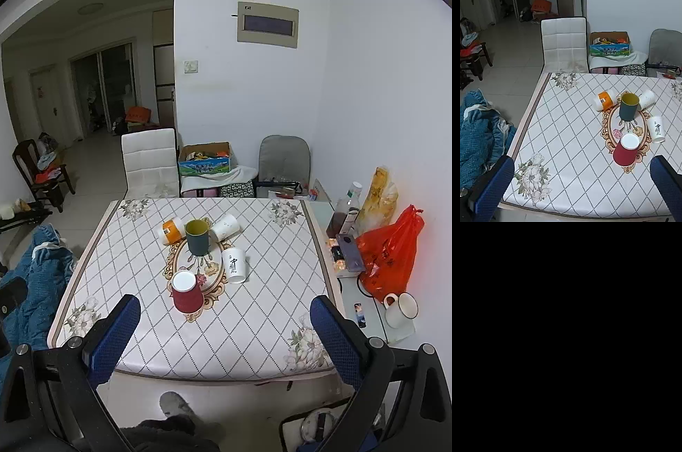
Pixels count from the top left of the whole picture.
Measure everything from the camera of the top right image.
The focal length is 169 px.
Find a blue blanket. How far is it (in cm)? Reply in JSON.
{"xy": [462, 138], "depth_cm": 92.2}
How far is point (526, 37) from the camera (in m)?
3.308
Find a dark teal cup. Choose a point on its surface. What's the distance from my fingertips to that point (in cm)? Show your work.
Where the fingertips would meet: at (580, 151), depth ≈ 13.1 cm
Dark teal cup: at (629, 106), depth ≈ 65.2 cm
Ahead = object depth - fingertip depth = 65.2 - 13.1 = 52.1 cm
Right of the fingertips ≈ 19.0 cm
Down from the fingertips ≈ -3.8 cm
Straight-line distance = √(ahead² + right² + down²) = √(52.1² + 19.0² + (-3.8)²) = 55.6 cm
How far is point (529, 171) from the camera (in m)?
0.579
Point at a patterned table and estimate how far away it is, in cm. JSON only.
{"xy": [575, 149], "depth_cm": 64.4}
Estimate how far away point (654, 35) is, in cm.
142.5
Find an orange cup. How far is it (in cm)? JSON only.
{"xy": [603, 100], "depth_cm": 72.9}
